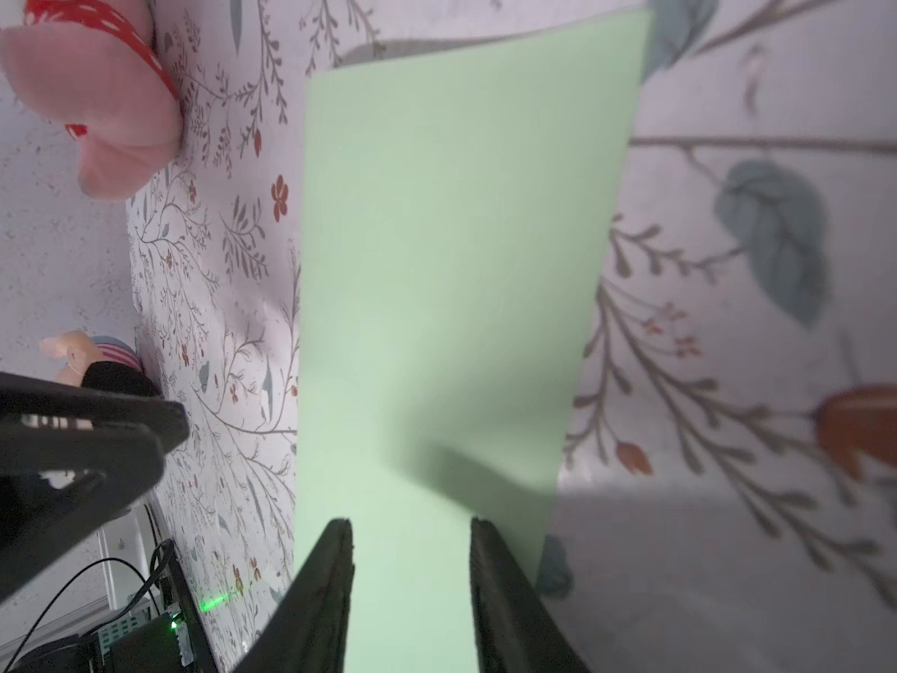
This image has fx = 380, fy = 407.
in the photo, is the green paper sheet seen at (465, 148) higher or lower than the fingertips Higher.
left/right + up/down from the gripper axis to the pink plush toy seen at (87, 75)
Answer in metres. Left by 0.163 m; up by 0.108 m.
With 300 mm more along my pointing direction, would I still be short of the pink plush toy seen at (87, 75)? No.
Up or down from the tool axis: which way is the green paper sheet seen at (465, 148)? Up.
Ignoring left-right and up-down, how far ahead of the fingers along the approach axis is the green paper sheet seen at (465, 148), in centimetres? 3.6 cm.
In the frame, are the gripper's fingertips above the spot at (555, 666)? Yes.
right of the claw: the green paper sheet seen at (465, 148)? Yes.
